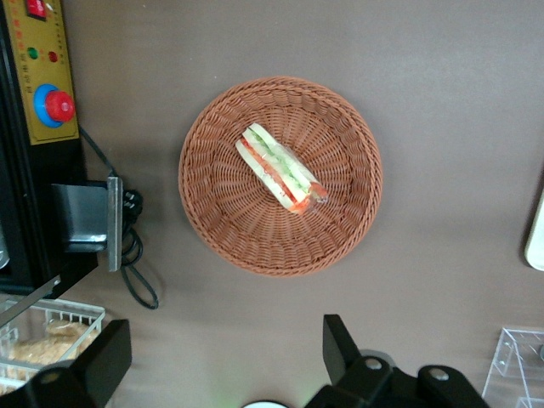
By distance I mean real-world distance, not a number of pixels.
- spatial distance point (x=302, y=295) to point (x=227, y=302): 139 millimeters.
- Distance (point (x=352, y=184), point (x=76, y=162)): 439 millimeters.
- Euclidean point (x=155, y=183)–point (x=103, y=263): 194 millimeters.
